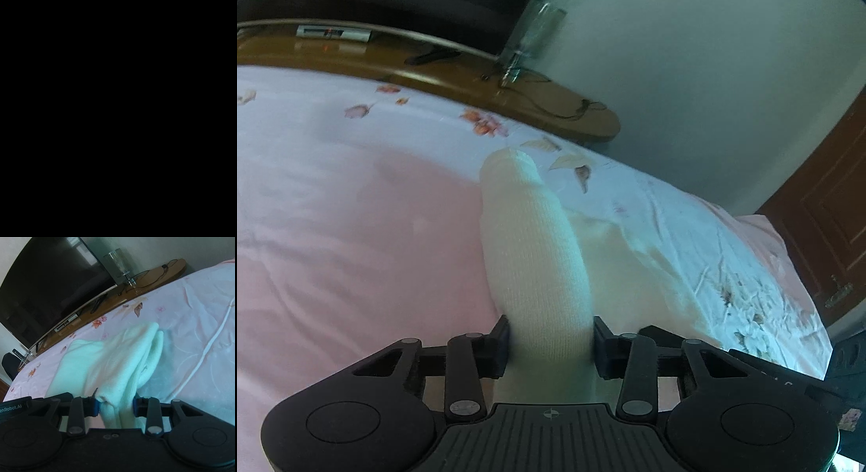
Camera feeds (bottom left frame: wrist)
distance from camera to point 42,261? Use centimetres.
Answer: 65.1 centimetres.
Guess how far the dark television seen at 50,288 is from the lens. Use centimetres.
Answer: 80.7 centimetres.
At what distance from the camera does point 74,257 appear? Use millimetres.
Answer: 649 millimetres.
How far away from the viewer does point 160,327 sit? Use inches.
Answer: 9.7 inches.
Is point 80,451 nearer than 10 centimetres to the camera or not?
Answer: Yep.
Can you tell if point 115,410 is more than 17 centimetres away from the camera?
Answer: Nope.
